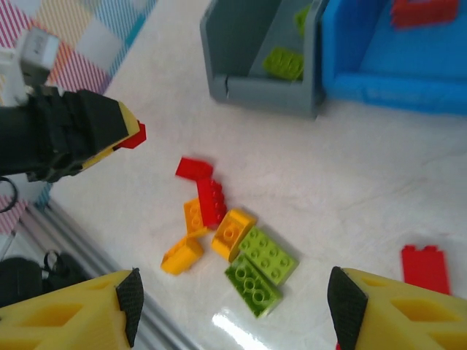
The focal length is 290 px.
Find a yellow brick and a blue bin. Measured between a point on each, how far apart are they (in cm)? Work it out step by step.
Yellow brick: at (237, 222), depth ≈ 34.6 cm
Blue bin: at (376, 63), depth ≈ 34.2 cm
Offset in the image plane ≈ 25.4 cm
Depth offset = 34.6 - 34.2 = 0.4 cm
Distance = √(offset in the image plane² + depth offset²) = √(25.4² + 0.4²) = 25.4 cm
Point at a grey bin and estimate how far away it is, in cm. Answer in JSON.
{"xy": [242, 30], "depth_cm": 40.1}
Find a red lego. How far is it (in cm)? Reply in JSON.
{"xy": [425, 270], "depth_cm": 23.5}
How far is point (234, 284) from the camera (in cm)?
32.2
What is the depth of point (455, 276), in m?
0.248
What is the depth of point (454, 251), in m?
0.253
